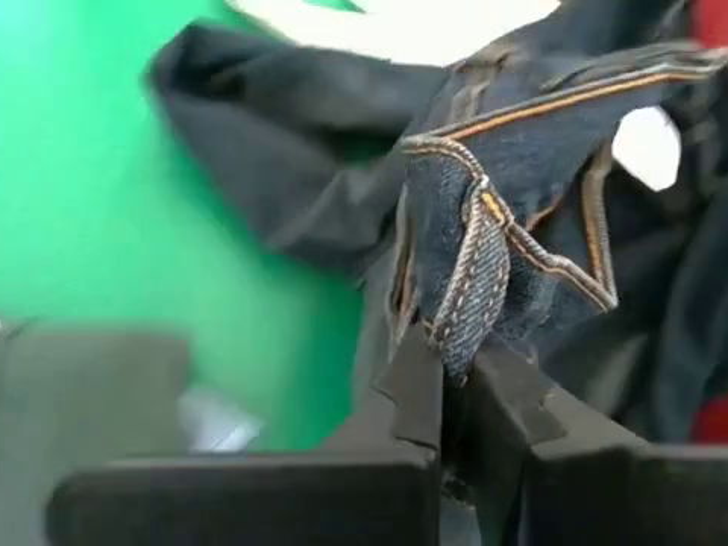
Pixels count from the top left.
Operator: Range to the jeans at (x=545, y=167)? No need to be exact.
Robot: About 12 cm.
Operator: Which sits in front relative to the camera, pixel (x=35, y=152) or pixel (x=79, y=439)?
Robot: Pixel (x=79, y=439).
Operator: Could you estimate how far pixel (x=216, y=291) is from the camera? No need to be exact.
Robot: About 38 cm.
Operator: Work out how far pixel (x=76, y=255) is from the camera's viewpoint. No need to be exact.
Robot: About 37 cm.
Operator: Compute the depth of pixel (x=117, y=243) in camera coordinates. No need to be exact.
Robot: About 38 cm.
